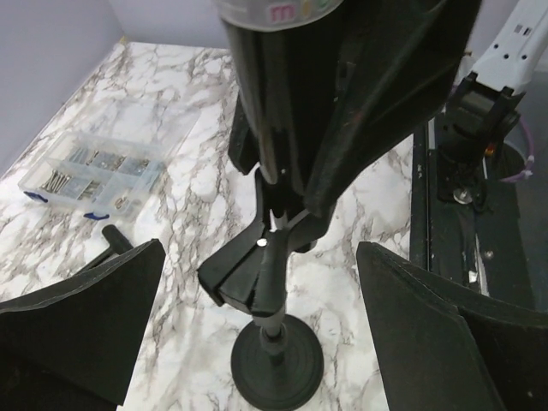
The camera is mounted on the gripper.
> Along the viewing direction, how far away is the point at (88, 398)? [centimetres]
Somewhere near 9.2 cm.
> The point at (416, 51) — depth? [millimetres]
The point at (416, 51) sits about 126 mm away.
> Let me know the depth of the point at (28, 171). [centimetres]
56.5 cm.
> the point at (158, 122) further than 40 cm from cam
Yep.
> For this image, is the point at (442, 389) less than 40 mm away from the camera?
Nope.
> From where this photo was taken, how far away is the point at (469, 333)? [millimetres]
The point at (469, 333) sits about 67 mm away.
